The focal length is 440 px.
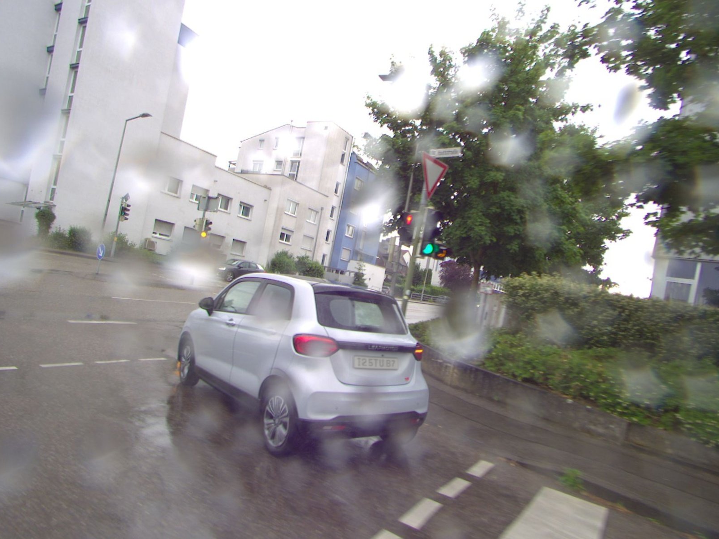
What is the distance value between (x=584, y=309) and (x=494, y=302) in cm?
301

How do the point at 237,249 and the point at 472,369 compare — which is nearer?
the point at 472,369

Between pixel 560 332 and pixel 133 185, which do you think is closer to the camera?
pixel 560 332

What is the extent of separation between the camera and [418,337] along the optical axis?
14.7 ft

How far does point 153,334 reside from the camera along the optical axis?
8951 millimetres

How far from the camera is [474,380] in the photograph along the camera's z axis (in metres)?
7.93

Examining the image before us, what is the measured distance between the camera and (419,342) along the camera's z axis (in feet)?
14.2

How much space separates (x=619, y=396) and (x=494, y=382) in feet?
6.18

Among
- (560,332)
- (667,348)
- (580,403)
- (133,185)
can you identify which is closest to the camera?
(580,403)

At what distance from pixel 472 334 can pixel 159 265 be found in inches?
1007

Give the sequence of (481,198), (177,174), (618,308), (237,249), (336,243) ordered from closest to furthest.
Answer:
1. (618,308)
2. (481,198)
3. (177,174)
4. (237,249)
5. (336,243)

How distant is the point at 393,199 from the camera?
56.2 ft

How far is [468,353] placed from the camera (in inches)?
338

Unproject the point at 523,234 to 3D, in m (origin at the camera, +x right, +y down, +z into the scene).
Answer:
(4.79, -0.98, 13.35)

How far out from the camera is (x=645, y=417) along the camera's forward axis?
5.93m

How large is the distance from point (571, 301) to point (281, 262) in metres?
32.4

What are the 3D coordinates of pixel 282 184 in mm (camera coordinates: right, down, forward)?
(-7287, -7670, 41732)

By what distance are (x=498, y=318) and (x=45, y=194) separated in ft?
93.3

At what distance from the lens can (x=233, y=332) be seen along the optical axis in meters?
4.64

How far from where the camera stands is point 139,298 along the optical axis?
45.7 feet

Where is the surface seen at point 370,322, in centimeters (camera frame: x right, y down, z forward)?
(9, 44, 385)

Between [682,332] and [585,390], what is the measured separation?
218 cm

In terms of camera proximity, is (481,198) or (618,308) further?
(481,198)
